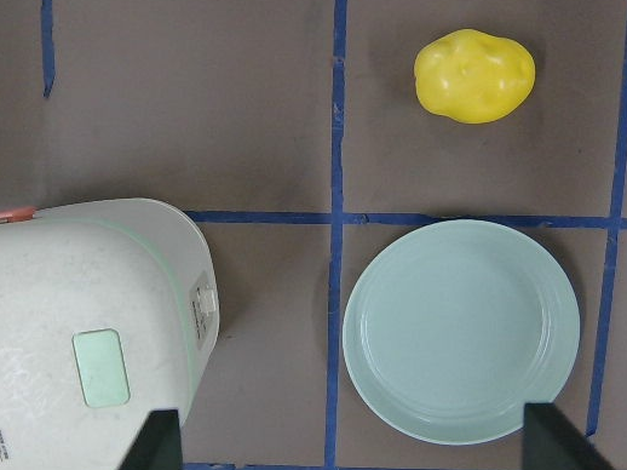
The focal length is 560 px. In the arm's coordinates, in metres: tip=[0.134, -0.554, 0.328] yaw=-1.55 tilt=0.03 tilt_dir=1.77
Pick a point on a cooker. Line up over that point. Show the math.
Cooker: pixel (51, 349)
Where the gripper would land: (333, 243)
Gap right in the image ~ -0.160 m
Gap up in the image ~ -0.030 m
Image right, in the arm's axes = (cos(yaw), sin(yaw)) = (cos(-1.55), sin(-1.55)) = (0.021, -1.000)
Image up, in the arm's axes = (-sin(yaw), cos(yaw)) = (1.000, 0.021)
Move = gap right * image right + gap up * image up = -0.160 * (0.021, -1.000) + (-0.030) * (1.000, 0.021) = (-0.033, 0.159) m
Target = tip + move = (0.134, -0.554) + (-0.033, 0.159) = (0.101, -0.395) m
Length of the move = sqrt((-0.033)**2 + 0.159**2) = 0.162 m
Lined up before moving (within 0.02 m)? 0.162 >= 0.02, so no
